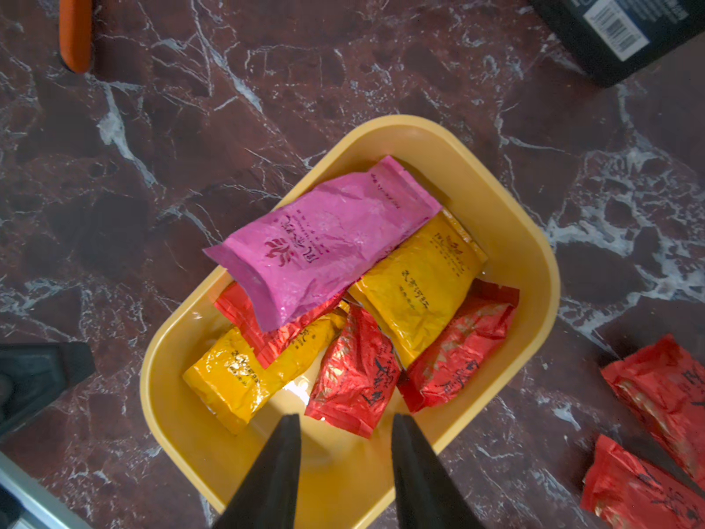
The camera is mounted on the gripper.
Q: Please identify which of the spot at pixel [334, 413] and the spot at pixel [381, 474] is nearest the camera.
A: The spot at pixel [381, 474].
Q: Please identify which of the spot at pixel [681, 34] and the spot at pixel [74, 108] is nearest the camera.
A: The spot at pixel [681, 34].
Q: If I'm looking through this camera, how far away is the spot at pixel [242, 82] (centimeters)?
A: Approx. 23.9 cm.
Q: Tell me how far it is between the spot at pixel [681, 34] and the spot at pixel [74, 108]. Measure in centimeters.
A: Approx. 43.0 cm.
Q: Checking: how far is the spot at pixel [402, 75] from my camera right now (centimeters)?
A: Approx. 24.2 cm.
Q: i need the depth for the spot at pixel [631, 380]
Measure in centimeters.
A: Approx. 23.1 cm.
